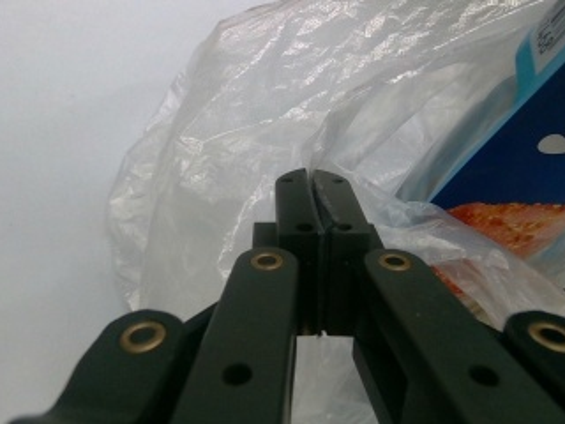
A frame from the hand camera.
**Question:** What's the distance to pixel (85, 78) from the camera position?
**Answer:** Approximately 26.1 centimeters

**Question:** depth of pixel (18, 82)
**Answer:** Approximately 24.5 centimeters

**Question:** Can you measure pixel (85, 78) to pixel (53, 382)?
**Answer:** Approximately 19.5 centimeters

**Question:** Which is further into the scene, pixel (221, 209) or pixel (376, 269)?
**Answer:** Pixel (221, 209)

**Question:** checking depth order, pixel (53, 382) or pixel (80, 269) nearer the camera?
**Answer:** Pixel (53, 382)

